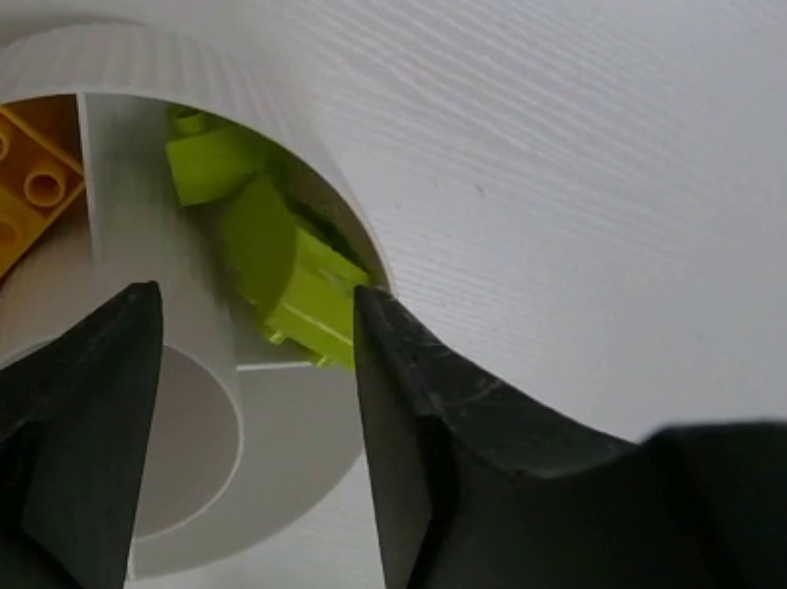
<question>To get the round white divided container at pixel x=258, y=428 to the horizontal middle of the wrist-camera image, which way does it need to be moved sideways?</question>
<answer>right</answer>
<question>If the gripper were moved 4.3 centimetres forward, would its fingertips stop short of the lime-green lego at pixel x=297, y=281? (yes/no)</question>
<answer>no</answer>
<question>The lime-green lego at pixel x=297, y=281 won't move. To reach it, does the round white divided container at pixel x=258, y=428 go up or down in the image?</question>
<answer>up</answer>
